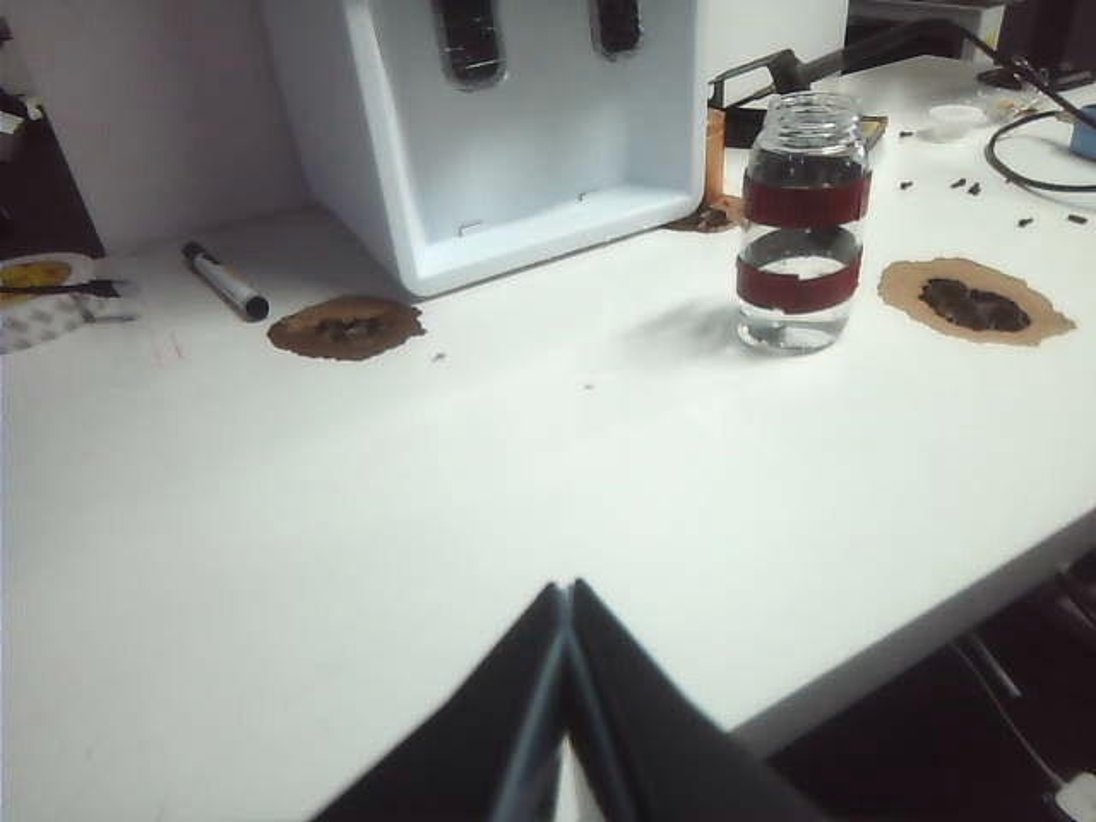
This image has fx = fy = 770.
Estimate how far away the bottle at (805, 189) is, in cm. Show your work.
Real size: about 13.3 cm
Opposite edges: (794, 351), (813, 93)
Apparent size = sqrt((813 - 794)^2 + (351 - 93)^2) = 259 px
Depth = focal length * real size / apparent size = 770 * 13.3 / 259 = 39.5 cm
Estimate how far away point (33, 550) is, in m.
0.37
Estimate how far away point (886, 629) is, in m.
0.29
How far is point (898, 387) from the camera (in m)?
0.41
